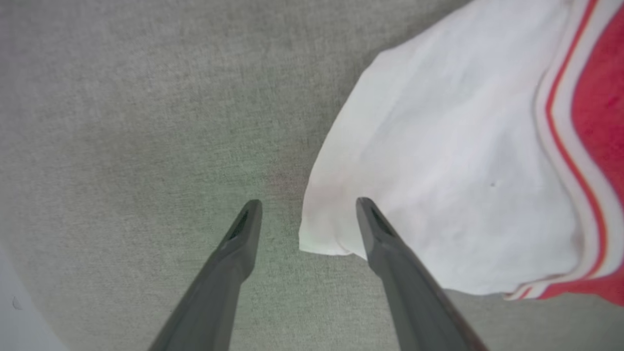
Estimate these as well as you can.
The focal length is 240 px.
(1) distance camera point (x=503, y=305)
(1) 196 mm
(2) 132 mm
Solution: (2) 132 mm
(2) Estimate depth: point (x=114, y=218).
(1) 382 mm
(2) 239 mm
(3) 93 mm
(4) 149 mm
Solution: (4) 149 mm
(3) Give me the direct distance from point (x=114, y=218) to point (x=503, y=305).
(1) 376 mm
(2) 244 mm
Solution: (2) 244 mm
(4) Which is closest to the camera between point (x=474, y=258) and point (x=405, y=285)?
(1) point (x=474, y=258)
(2) point (x=405, y=285)
Solution: (2) point (x=405, y=285)
(5) Estimate the distance between the camera and point (x=329, y=201).
(1) 124 mm
(2) 214 mm
Solution: (1) 124 mm
